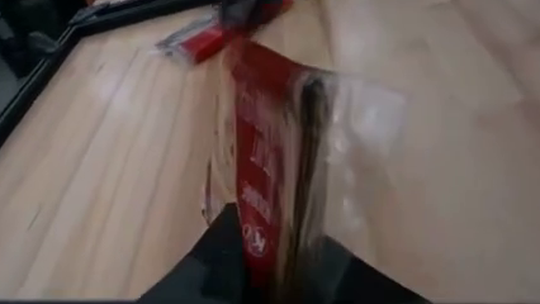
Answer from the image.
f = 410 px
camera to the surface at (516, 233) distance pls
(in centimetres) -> 25.2
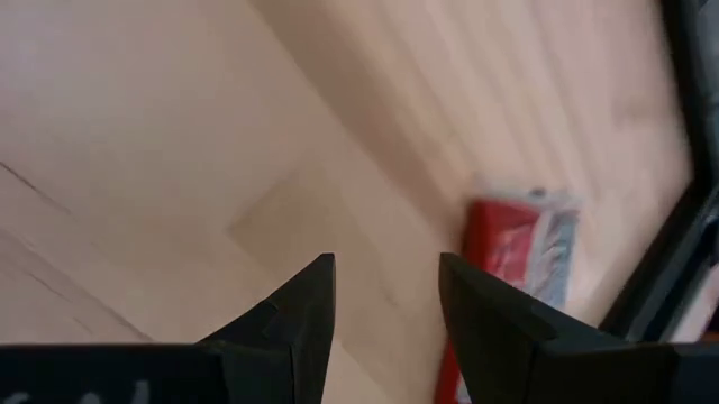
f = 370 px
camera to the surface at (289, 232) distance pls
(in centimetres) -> 15.5
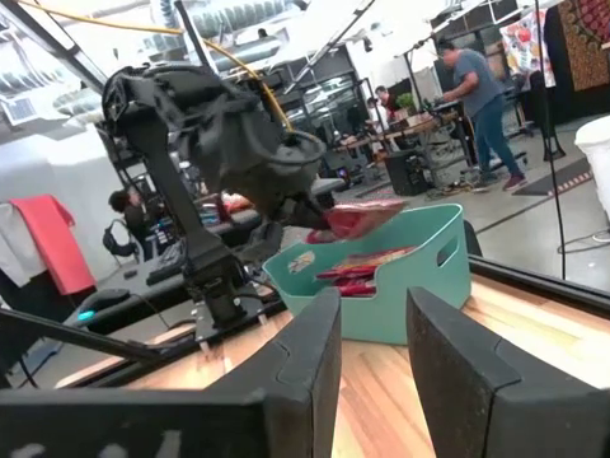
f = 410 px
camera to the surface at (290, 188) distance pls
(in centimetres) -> 50.3
